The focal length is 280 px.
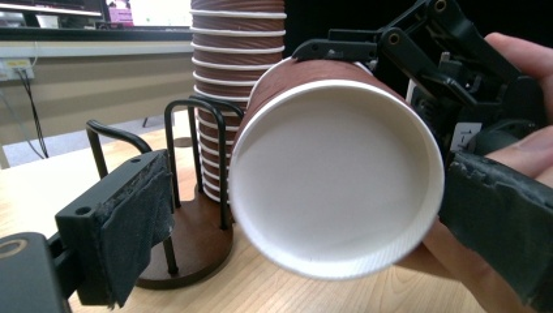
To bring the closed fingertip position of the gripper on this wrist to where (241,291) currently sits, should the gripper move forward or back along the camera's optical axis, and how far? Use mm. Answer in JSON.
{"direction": "forward", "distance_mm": 114}

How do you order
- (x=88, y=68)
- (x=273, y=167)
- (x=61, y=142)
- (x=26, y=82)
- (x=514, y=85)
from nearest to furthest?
(x=273, y=167) → (x=514, y=85) → (x=26, y=82) → (x=88, y=68) → (x=61, y=142)

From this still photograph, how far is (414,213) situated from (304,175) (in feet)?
0.121

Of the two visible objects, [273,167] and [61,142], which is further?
[61,142]

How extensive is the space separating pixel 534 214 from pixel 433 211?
27 mm

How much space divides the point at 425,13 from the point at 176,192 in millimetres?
267

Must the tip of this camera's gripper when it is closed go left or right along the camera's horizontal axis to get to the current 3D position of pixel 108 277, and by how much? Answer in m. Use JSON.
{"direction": "left", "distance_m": 0.047}

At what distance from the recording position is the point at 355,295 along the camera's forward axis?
0.751 feet

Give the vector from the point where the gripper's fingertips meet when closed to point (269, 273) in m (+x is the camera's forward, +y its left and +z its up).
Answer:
(0.132, 0.016, -0.094)

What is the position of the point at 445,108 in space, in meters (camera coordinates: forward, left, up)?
(0.137, -0.082, 0.023)

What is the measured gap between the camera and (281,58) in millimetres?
268

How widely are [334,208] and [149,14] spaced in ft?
6.939

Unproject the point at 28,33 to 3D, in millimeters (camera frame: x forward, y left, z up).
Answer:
(870, 769, 382)

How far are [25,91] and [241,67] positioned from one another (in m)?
1.394

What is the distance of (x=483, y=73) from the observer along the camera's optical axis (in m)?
0.132

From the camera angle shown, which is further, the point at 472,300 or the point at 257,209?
the point at 472,300

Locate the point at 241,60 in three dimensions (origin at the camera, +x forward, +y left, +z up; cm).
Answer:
(24.2, 3.0, 8.2)

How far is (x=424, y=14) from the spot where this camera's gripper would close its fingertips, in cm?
9.4

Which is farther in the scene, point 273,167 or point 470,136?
point 470,136

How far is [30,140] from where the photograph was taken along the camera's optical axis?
4.084ft

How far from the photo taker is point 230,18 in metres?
0.228

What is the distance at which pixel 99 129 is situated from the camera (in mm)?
185

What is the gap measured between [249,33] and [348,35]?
118 mm

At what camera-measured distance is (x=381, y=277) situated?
24.7 cm

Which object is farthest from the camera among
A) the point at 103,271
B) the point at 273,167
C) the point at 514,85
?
the point at 514,85

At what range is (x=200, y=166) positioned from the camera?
31.8cm

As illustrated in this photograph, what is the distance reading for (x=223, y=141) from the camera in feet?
0.799
